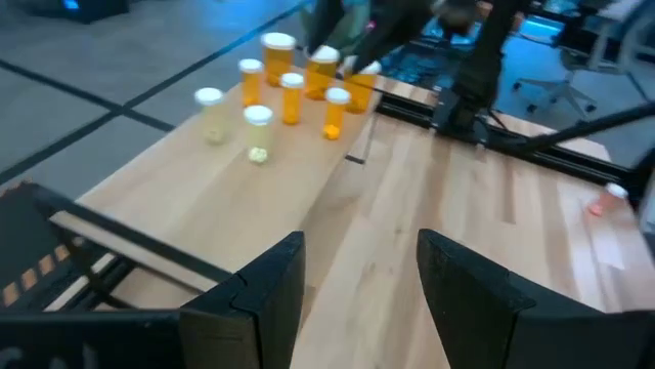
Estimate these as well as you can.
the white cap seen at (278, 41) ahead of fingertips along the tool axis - 410 millimeters
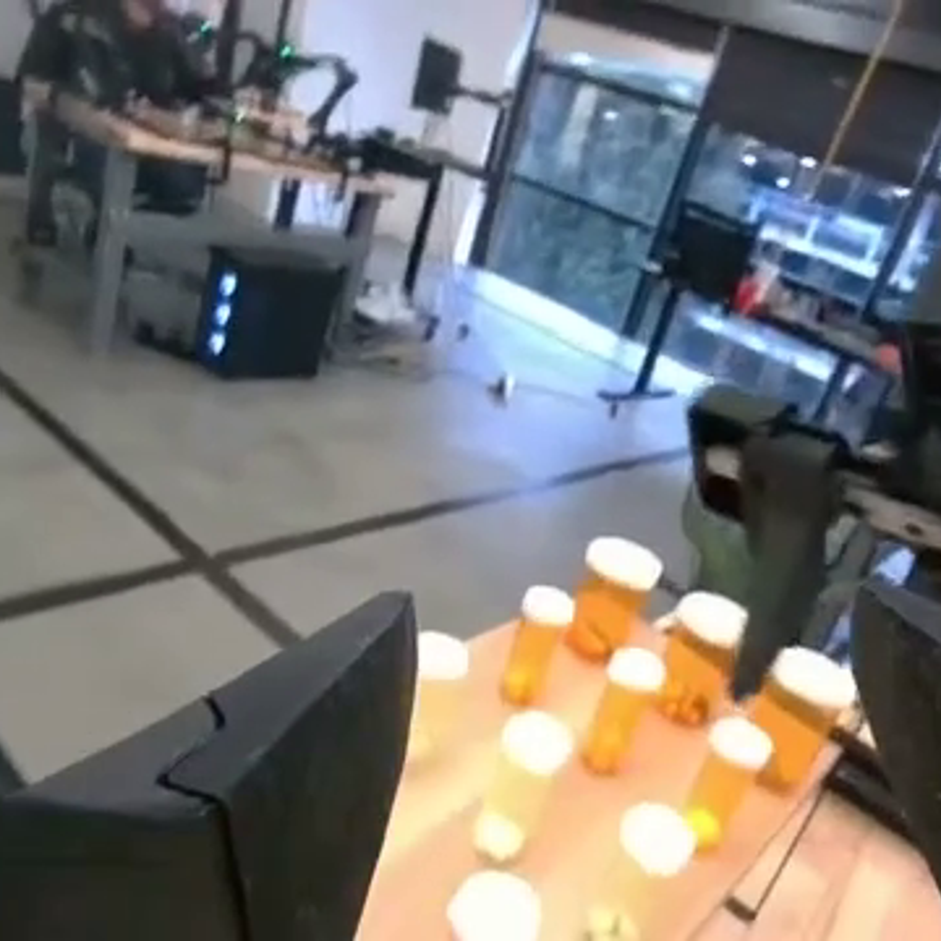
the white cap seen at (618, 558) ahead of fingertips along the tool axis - 366 millimeters
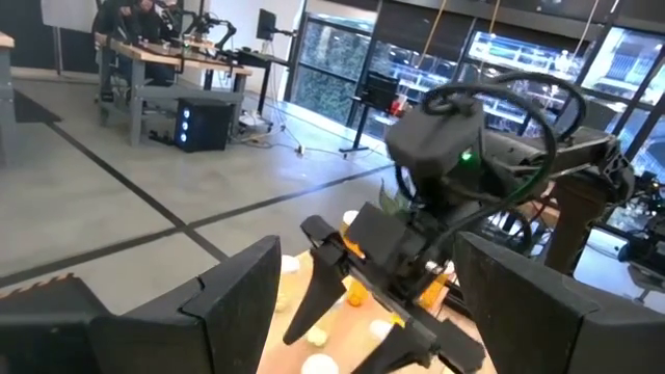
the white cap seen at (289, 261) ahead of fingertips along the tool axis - 221 millimeters
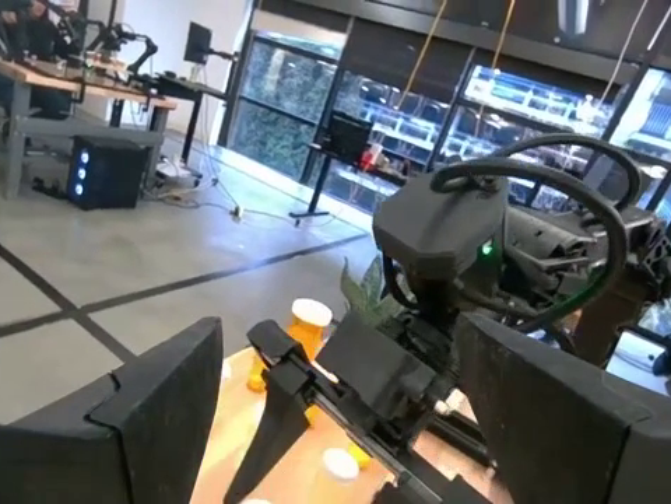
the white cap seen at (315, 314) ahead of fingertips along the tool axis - 354 millimeters
